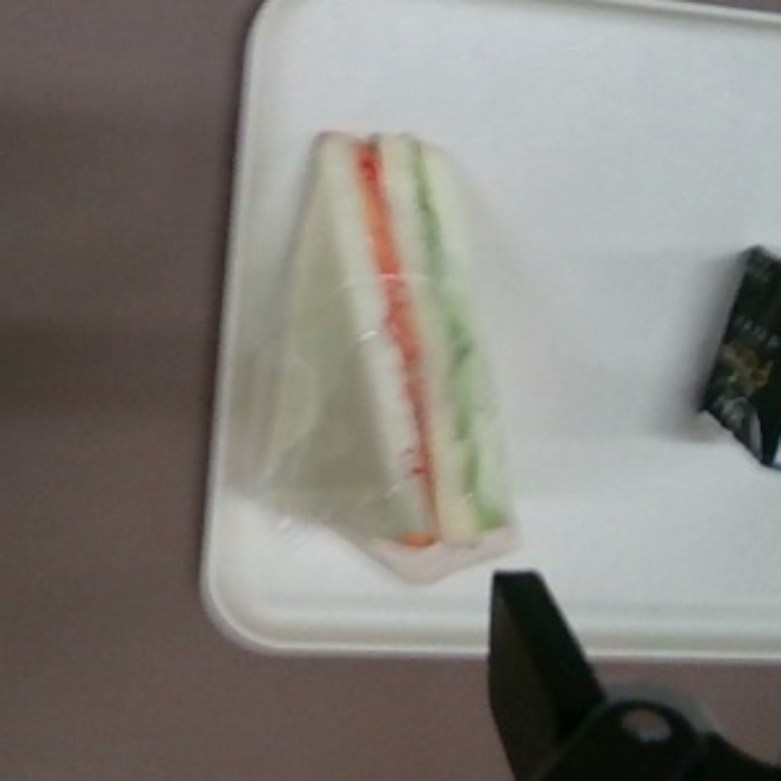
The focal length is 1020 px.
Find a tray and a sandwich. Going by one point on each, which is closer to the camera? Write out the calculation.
Tray: pixel (669, 583), depth ≈ 43.2 cm
Sandwich: pixel (393, 372), depth ≈ 33.7 cm
Comparison: 33.7 < 43.2
Answer: sandwich
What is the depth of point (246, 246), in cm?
37.9
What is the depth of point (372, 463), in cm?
32.7
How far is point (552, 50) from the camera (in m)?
0.377
